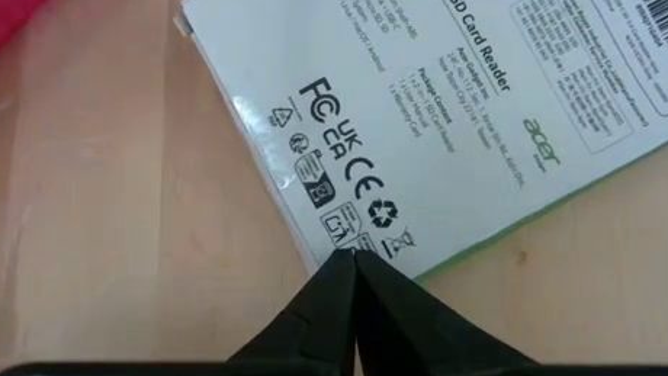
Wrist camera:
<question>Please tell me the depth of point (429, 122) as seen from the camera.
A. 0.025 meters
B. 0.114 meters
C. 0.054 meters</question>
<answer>B</answer>
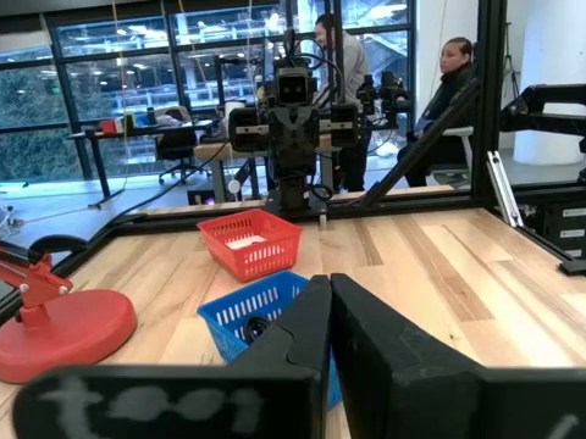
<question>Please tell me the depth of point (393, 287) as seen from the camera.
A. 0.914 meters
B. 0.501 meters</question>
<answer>B</answer>
